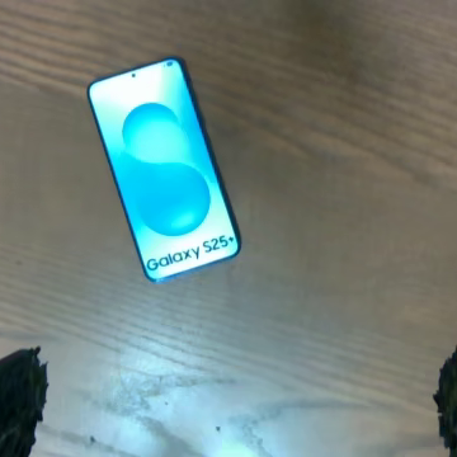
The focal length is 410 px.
Input: Report the longest visible dimension of the phone at 179,213.
Output: 15.6 cm
Input: What's the grasp width for the phone at 179,213?
Output: 7.5 cm
